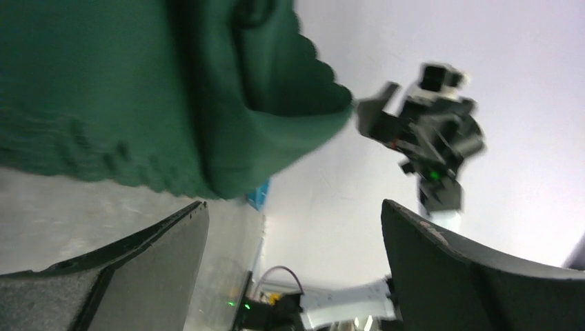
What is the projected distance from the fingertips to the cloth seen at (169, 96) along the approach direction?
approx. 73 mm
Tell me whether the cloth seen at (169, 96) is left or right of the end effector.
left
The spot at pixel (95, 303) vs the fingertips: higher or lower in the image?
lower
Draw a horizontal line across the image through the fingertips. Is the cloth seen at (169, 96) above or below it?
above
